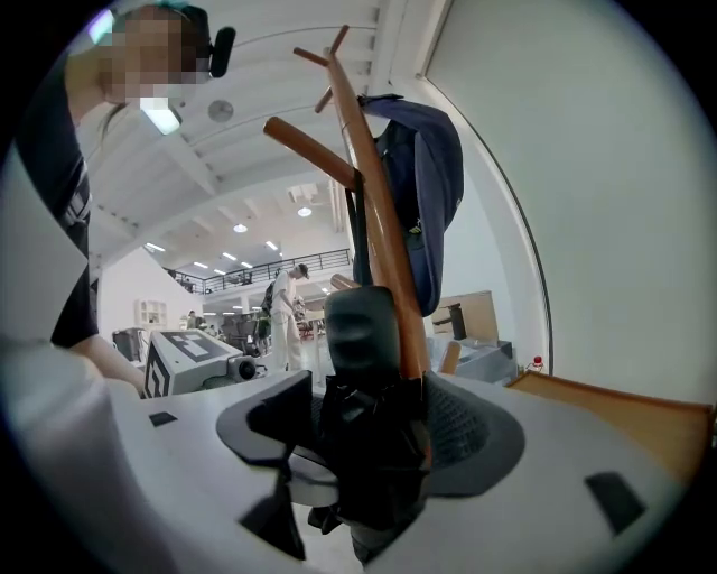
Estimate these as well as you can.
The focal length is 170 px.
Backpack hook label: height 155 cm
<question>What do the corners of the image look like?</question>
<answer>The corners are dark, as is common with a very wide-angle lens.</answer>
<question>The point at (297, 174): how much farther than the spot near (363, 333)? I need it in centimeters. Reply in plain English.</question>
<answer>About 162.4 cm.</answer>
<question>Estimate depth: the point at (357, 361). I need it in centimeters. Reply in plain English.</question>
<answer>It's 8.6 cm away.</answer>
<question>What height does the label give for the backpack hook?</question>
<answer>155 cm</answer>
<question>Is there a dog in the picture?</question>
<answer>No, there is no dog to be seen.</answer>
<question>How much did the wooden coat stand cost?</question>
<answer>The photo can't tell me what the coat stand cost.</answer>
